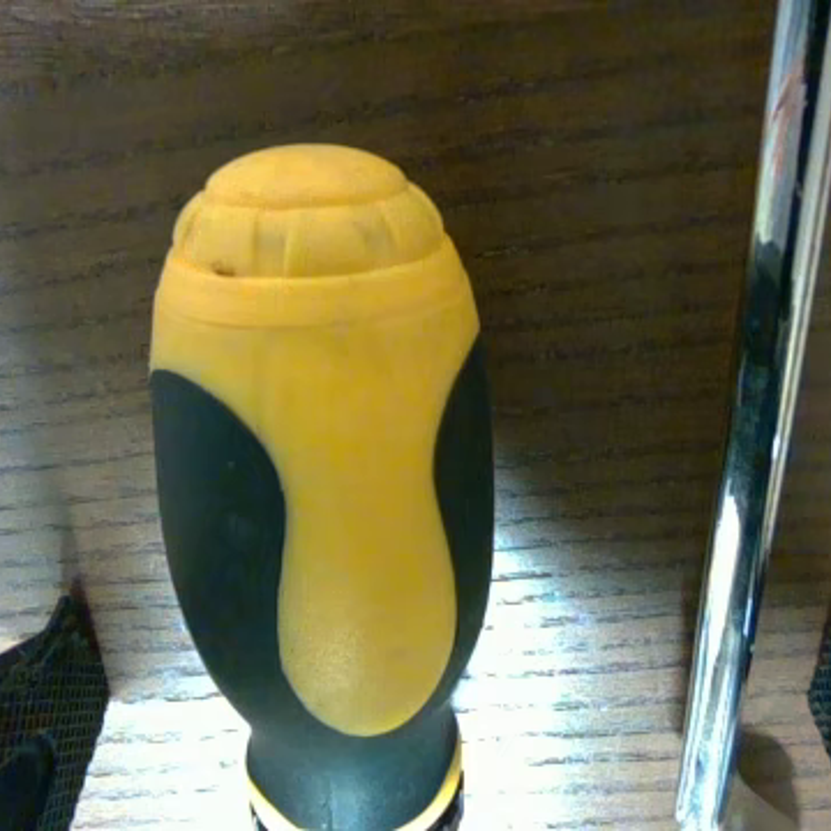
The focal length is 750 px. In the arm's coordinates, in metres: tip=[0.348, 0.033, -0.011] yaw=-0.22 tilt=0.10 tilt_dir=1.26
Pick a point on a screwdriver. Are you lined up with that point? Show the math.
Screwdriver: pixel (317, 370)
Spot straight below the gripper: (451, 687)
Error right in the picture: about -0.009 m
Error up in the picture: about 0.050 m
Picture right, in the arm's axes = (cos(yaw), sin(yaw)) = (cos(-0.22), sin(-0.22)) = (0.976, -0.218)
Picture up, in the arm's axes = (-sin(yaw), cos(yaw)) = (0.218, 0.976)
Move = error right * picture right + error up * picture up = -0.009 * (0.976, -0.218) + 0.050 * (0.218, 0.976) = (0.002, 0.051) m
Goal = tip + move = (0.348, 0.033) + (0.002, 0.051) = (0.350, 0.084) m
Length of the move = sqrt(0.002^2 + 0.051^2) = 0.051 m
Lined up (within 0.02 m)? 0.051 >= 0.02, so no
